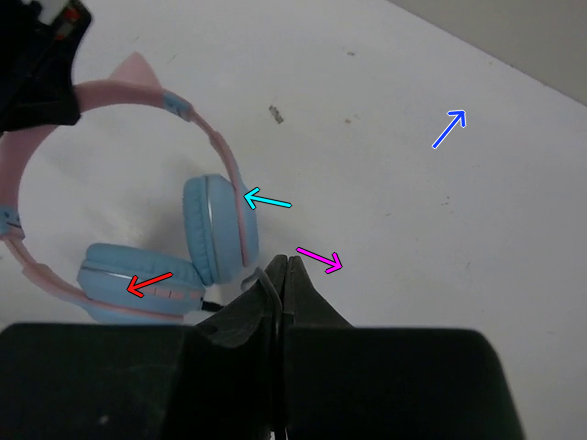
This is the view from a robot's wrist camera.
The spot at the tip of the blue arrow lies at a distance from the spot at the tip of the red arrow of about 19.9 in.
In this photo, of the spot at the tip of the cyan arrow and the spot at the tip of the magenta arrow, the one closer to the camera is the spot at the tip of the cyan arrow.
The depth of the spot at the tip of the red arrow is 9.9 in.
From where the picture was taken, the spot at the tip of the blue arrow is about 21.1 in away.
